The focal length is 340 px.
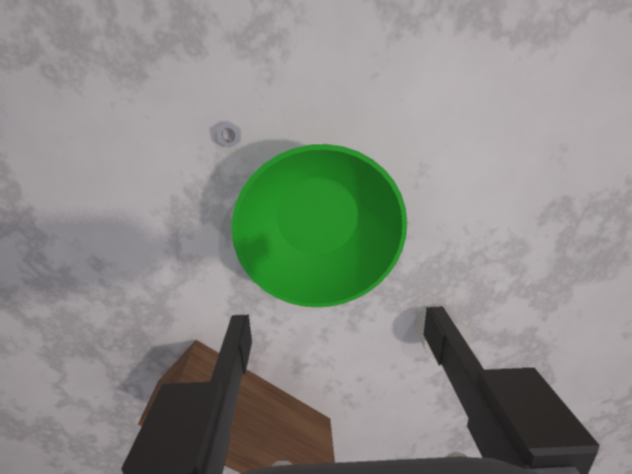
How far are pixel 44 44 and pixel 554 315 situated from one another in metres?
0.39

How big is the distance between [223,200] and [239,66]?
0.08 metres

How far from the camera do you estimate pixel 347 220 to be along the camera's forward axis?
0.23 meters

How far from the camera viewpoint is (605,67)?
202 millimetres

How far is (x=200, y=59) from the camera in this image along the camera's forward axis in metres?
0.19

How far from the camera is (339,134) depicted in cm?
20.8

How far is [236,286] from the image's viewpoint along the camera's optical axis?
0.808ft

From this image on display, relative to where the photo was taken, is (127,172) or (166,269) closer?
(127,172)

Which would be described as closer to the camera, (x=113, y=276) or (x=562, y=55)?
(x=562, y=55)

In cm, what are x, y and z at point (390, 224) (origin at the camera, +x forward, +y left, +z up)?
(21.0, -4.6, 0.8)

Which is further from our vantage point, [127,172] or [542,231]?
[542,231]

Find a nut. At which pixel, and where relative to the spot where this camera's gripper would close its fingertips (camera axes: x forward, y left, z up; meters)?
[222,138], offset (0.065, 0.064, 0.093)

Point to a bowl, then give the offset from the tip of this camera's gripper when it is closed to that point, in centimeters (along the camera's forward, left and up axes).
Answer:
[319,225], offset (9.2, 0.7, 4.2)

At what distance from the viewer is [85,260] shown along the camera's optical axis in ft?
0.76

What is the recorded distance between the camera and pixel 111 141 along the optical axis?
0.20 m

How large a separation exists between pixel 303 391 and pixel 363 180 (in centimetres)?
19.1

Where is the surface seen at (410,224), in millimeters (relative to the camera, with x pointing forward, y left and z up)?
(235, -65, 9)

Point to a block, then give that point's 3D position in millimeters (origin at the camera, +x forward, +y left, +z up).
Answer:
(258,417), at (248, 42, -132)

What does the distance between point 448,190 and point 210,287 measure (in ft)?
0.59

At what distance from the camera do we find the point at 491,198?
0.23m
